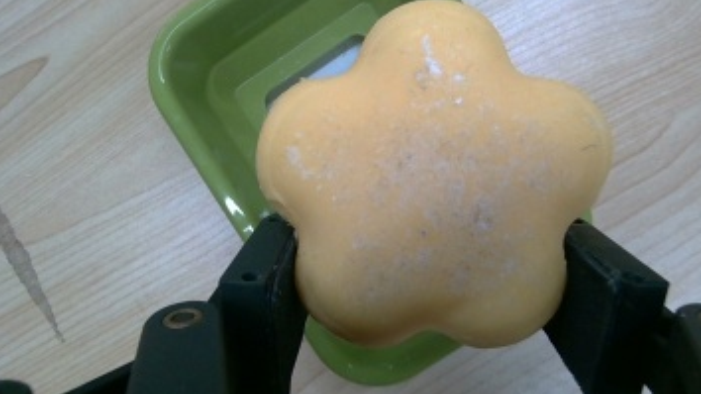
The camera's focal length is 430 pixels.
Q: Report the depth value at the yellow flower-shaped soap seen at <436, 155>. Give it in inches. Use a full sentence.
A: Relative to the camera, the yellow flower-shaped soap seen at <436, 155> sits at a depth of 2.8 in.
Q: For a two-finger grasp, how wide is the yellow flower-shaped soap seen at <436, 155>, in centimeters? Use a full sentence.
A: The yellow flower-shaped soap seen at <436, 155> is approximately 6.3 cm in width.
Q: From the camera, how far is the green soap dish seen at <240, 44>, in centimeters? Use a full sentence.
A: The green soap dish seen at <240, 44> appears at a camera distance of 14.8 cm.
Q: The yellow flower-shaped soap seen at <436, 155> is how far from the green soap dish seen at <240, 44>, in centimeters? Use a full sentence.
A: The distance from the green soap dish seen at <240, 44> to the yellow flower-shaped soap seen at <436, 155> is 10.9 cm.
